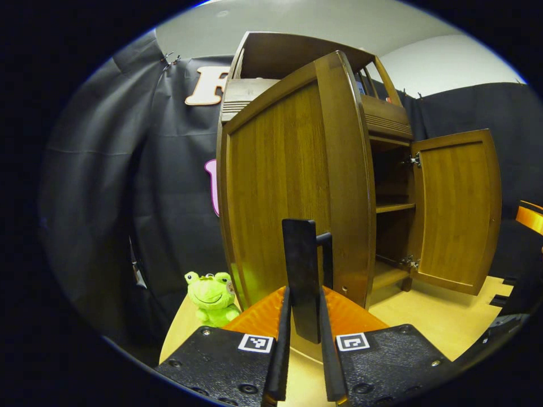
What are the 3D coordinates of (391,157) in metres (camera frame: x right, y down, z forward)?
(0.397, -0.183, 0.496)

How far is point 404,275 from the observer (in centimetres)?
45.0

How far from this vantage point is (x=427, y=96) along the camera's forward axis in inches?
31.26

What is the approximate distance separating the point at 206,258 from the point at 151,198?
36.5 cm

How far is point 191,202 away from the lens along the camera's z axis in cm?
69.7

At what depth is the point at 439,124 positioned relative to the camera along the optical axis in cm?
82.0

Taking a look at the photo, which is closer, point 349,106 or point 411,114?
point 349,106

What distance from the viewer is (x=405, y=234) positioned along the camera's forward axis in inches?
18.50

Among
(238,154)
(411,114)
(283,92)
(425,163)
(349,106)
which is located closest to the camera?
(349,106)

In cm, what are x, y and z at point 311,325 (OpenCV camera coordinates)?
(2.6, 10.8, 10.8)

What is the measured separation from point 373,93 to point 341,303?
784 mm

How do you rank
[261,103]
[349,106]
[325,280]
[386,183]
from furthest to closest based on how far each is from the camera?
1. [386,183]
2. [261,103]
3. [325,280]
4. [349,106]

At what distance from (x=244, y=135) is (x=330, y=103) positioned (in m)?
0.16

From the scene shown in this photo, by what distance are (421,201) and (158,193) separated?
0.92m

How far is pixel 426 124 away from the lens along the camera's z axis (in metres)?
0.83

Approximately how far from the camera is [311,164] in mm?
151

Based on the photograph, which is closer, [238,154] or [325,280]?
[325,280]

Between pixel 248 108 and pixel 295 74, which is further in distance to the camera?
pixel 248 108

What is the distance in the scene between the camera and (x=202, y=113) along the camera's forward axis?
26.44 inches

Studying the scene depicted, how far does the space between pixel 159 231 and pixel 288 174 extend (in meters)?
0.66

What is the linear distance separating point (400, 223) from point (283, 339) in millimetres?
607

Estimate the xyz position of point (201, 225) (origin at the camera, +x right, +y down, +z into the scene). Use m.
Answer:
(-0.299, 0.101, 0.716)

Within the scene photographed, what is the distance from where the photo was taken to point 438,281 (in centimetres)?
32.1
